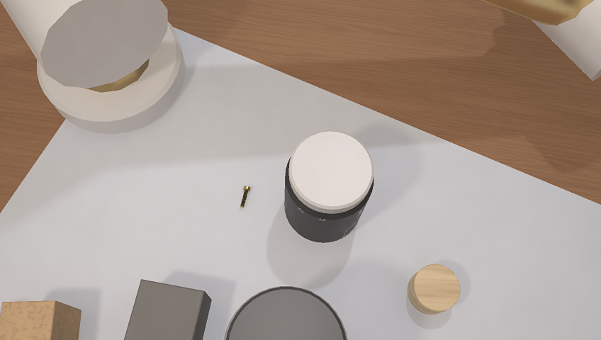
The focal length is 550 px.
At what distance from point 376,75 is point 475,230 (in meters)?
0.190

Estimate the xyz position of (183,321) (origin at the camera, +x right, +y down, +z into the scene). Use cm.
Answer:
(-9.2, 12.0, 43.1)

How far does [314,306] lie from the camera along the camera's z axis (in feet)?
1.173

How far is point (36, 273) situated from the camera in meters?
0.493

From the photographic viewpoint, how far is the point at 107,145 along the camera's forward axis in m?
0.540

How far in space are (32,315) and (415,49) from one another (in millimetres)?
446

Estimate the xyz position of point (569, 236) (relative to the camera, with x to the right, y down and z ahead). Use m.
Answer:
(0.258, 0.063, 0.523)

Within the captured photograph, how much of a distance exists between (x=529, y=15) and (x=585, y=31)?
45 millimetres

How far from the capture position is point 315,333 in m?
0.351

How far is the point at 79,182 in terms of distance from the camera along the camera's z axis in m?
0.525

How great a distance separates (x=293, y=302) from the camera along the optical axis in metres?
0.358

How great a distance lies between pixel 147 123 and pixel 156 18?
0.130 m

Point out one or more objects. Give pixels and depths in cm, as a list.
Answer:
- cylinder (434, 289): 47.3 cm
- jar (327, 185): 42.3 cm

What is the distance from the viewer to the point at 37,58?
16.48 inches

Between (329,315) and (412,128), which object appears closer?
(329,315)

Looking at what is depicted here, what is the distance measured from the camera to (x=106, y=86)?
20.25 inches

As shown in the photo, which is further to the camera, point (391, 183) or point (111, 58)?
point (391, 183)

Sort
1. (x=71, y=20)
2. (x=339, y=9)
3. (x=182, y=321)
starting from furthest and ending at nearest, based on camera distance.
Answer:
(x=339, y=9), (x=182, y=321), (x=71, y=20)
